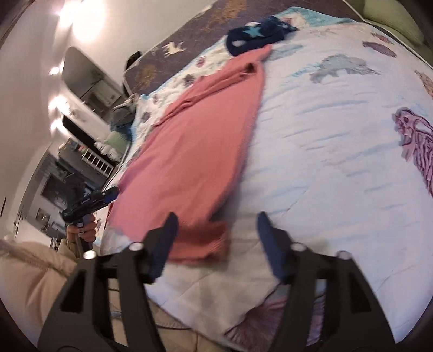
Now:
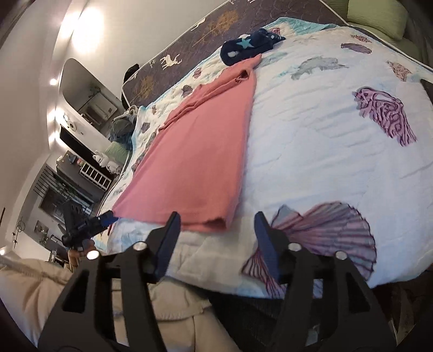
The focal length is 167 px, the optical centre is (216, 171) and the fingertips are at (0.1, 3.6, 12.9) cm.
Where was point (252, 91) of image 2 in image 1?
[259, 90]
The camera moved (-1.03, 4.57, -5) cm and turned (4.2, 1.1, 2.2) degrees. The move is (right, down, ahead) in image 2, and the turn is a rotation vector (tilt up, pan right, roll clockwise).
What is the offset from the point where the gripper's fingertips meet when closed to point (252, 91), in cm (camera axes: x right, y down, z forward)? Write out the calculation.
Same point in image 1: (259, 90)
Lens distortion: too large to triangulate
Estimated depth ≈ 27.8 cm
Right of the camera ≈ 6.5 cm
Down from the camera ≈ -14.7 cm
Offset = (right, down, depth) - fingertips = (6.5, -14.7, 27.8) - (0.1, 3.6, 12.9) = (6.4, -18.3, 14.9) cm
If I closed now, would that point be between the fingertips? no
